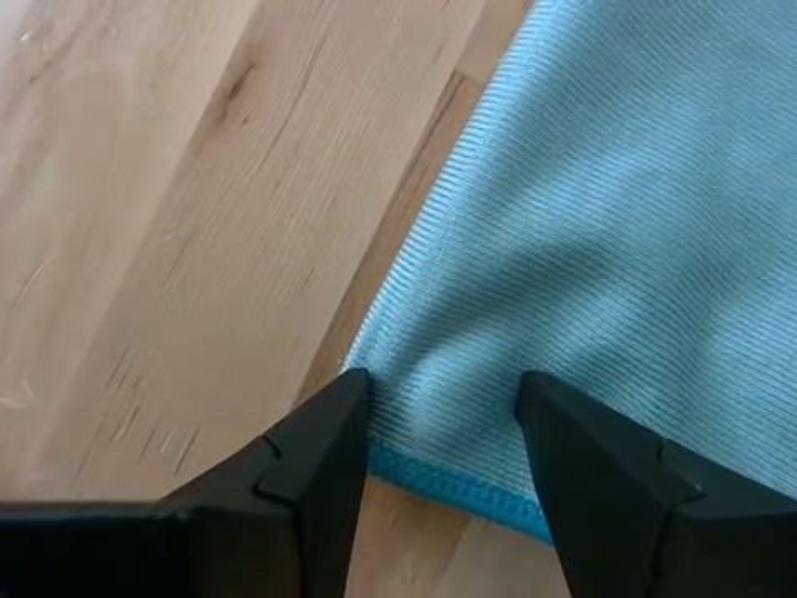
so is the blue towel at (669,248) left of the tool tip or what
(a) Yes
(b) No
b
